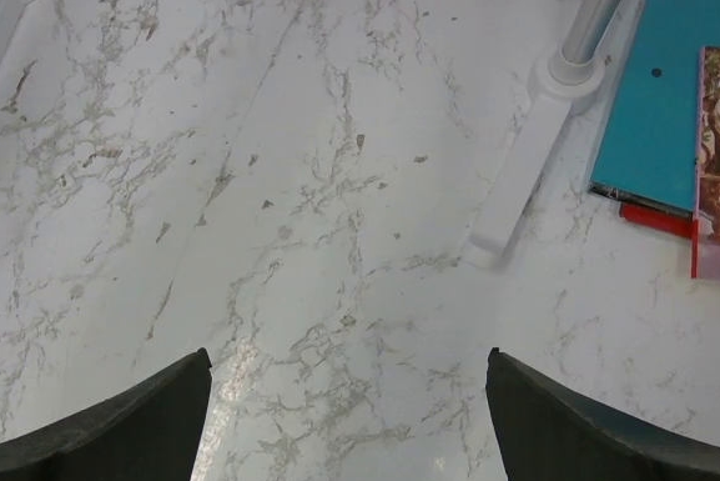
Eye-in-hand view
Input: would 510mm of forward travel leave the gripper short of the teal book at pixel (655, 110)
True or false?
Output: False
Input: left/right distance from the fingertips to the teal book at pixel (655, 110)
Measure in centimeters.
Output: 24.9cm right
